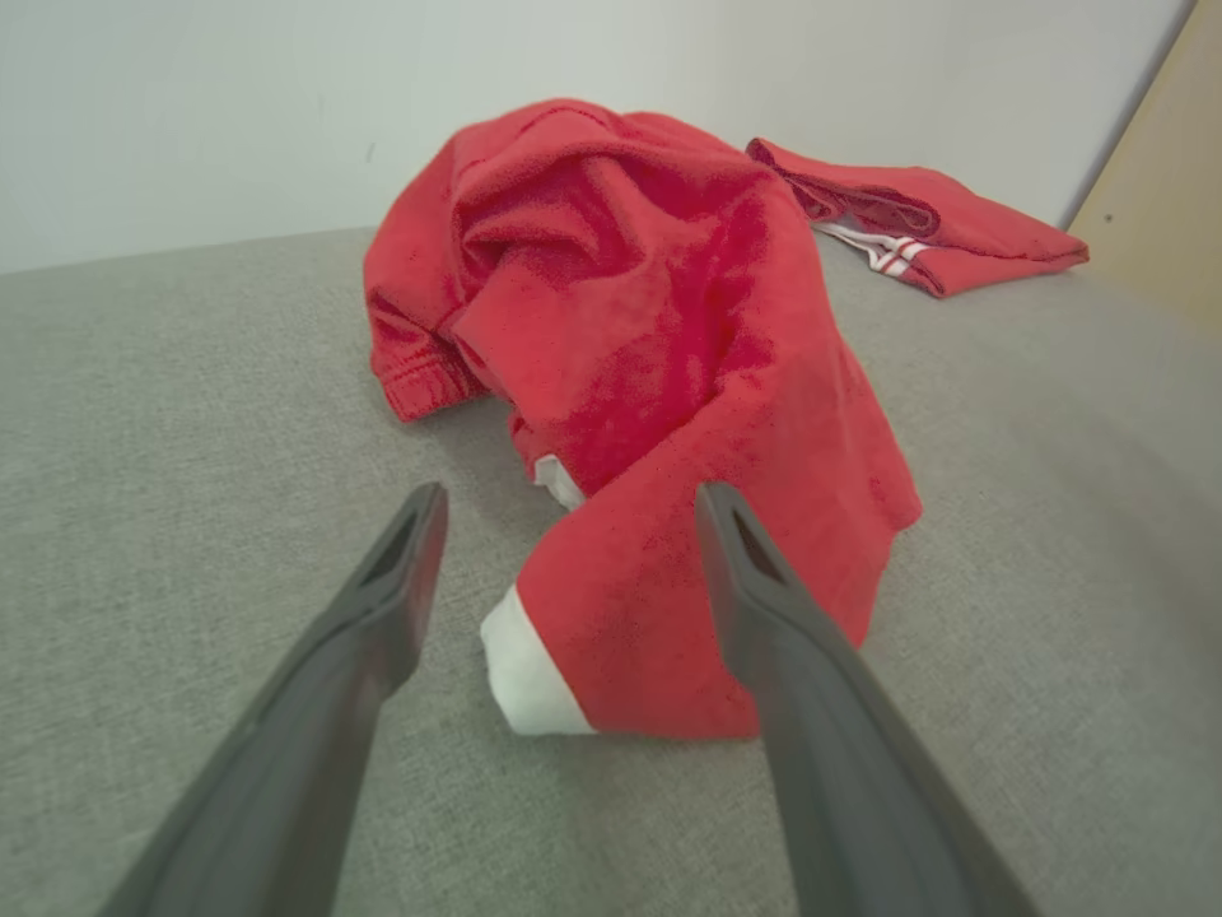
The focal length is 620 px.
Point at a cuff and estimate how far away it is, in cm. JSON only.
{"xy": [522, 661], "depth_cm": 12.8}
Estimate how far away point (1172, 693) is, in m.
0.189
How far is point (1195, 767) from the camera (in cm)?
17.3
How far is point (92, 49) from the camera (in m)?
0.380
